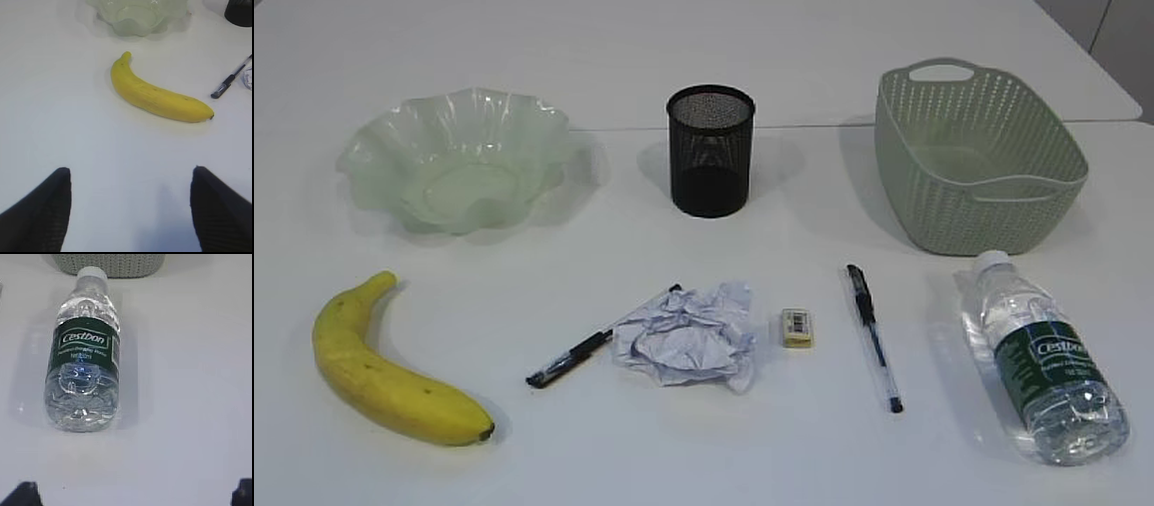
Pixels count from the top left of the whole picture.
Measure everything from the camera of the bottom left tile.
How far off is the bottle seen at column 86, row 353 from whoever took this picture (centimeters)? 37.4 cm
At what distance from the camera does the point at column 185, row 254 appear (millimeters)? 564 mm
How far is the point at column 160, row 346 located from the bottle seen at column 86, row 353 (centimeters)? 11.2 cm
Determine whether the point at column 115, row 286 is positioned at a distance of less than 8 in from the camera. No
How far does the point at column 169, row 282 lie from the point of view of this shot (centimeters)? 52.9 cm
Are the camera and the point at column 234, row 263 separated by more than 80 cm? No
